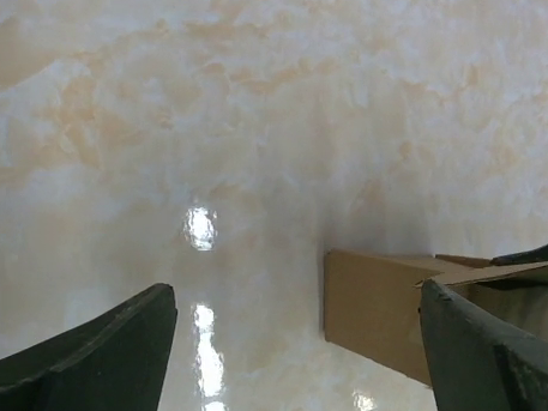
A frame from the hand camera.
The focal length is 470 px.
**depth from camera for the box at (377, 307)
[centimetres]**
About 26.2 centimetres.

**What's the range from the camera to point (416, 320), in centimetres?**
About 23.6 centimetres.

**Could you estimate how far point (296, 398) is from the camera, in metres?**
About 0.290 metres.

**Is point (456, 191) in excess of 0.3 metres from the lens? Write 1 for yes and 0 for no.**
1

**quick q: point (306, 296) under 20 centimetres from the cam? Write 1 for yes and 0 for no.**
0

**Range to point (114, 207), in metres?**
About 0.240 metres.

